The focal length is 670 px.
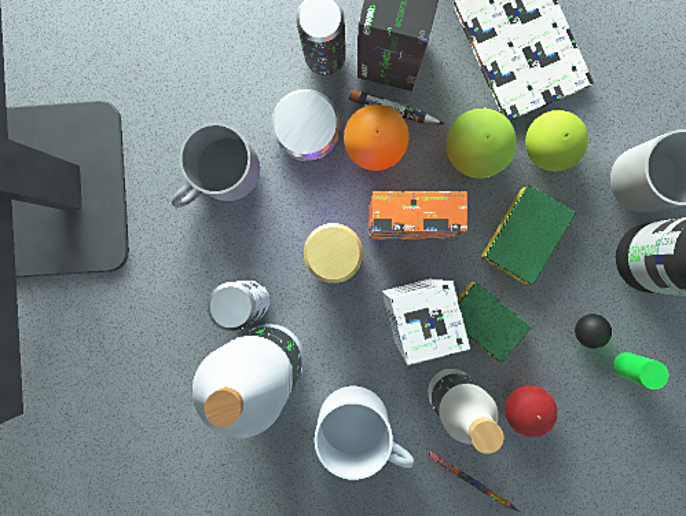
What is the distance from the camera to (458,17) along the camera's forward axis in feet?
2.83

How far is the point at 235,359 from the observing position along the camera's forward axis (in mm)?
608

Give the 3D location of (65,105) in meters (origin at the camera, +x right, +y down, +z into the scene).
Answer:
(-0.357, -0.196, 0.862)

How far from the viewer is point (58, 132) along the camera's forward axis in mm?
861

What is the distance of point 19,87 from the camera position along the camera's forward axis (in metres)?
0.87

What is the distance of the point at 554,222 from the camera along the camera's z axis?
82.3 cm

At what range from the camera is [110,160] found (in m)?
0.86

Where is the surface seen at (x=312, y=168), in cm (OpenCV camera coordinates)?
(-3.9, -11.5, 86.5)

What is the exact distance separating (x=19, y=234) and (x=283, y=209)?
1.115ft

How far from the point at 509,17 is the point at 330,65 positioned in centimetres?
23.4

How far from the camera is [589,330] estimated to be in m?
0.82

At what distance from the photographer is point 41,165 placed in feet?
2.47

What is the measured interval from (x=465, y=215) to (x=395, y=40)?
19.4 centimetres

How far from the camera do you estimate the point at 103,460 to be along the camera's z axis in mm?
863

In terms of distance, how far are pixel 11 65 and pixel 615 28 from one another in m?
0.78

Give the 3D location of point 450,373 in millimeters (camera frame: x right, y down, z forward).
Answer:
(130, 141, 821)
